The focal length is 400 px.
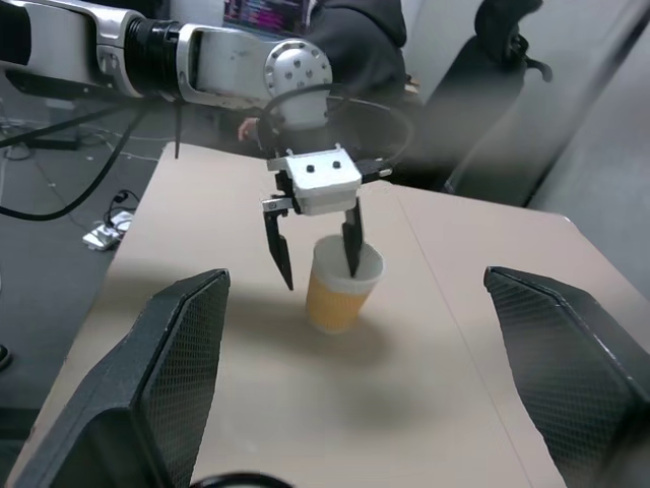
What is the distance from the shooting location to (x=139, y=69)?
0.952 feet

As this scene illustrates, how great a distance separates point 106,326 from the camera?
0.348 meters

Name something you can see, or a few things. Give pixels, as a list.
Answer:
- dark chair [486, 61]

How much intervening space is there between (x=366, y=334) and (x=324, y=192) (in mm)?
189

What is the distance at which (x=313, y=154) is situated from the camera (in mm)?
291

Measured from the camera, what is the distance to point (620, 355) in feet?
0.207

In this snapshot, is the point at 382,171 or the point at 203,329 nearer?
the point at 203,329

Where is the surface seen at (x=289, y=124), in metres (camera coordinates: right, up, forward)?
(-0.022, 0.087, 0.291)

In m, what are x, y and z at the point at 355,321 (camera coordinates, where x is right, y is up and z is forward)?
(0.037, -0.080, 0.410)

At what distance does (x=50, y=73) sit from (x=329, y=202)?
0.703ft

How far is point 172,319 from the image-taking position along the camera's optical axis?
7.1cm

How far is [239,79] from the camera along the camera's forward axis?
295mm

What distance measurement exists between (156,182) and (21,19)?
0.290 m

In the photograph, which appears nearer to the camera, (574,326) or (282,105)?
(574,326)

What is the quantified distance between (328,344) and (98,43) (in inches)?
12.03

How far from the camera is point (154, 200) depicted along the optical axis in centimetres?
50.7

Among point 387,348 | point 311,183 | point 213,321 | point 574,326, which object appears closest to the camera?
point 574,326

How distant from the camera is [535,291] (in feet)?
0.267
